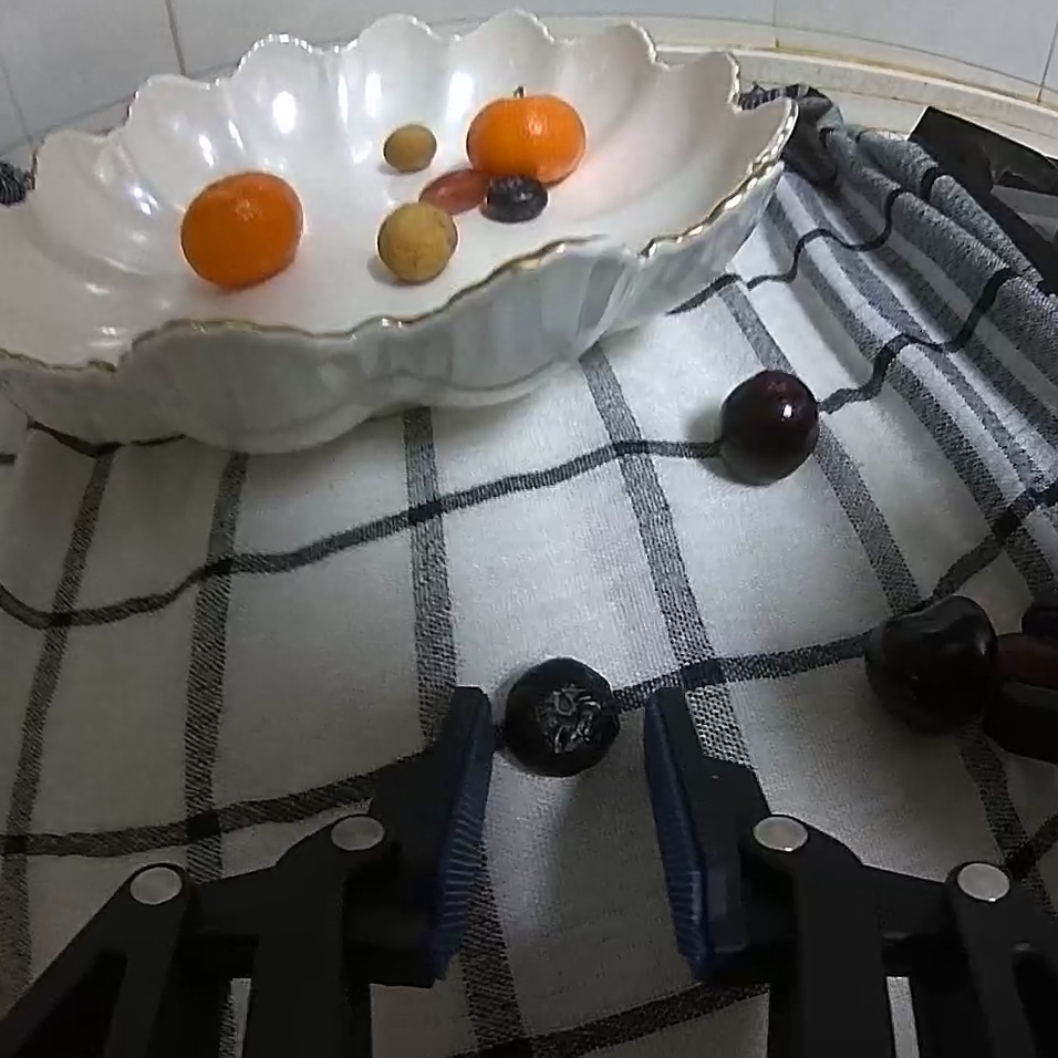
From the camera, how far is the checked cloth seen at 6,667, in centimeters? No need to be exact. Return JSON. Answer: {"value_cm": 13}
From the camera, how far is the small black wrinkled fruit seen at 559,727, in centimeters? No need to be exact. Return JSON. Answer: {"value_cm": 12}
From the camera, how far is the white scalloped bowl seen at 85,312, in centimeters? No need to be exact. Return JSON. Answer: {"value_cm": 18}
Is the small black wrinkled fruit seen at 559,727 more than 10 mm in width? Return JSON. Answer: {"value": true}
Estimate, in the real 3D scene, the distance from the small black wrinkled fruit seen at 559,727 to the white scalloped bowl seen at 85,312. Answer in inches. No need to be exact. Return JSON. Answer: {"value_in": 8}
